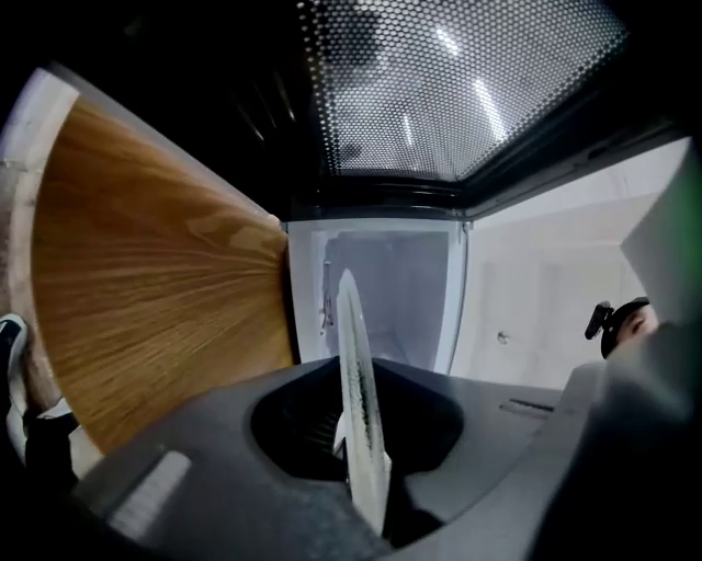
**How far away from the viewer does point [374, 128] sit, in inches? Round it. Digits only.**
3

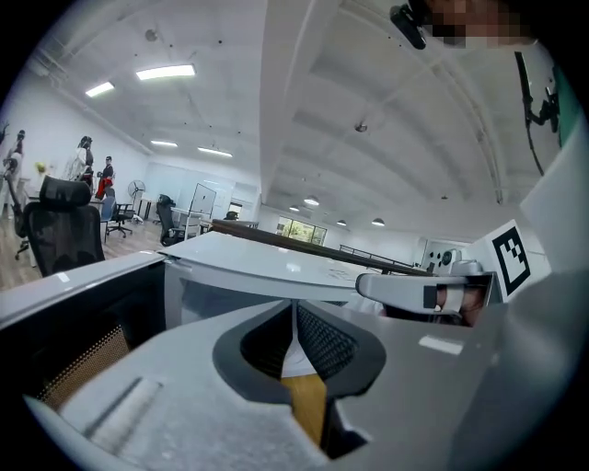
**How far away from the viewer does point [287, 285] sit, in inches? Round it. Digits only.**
7

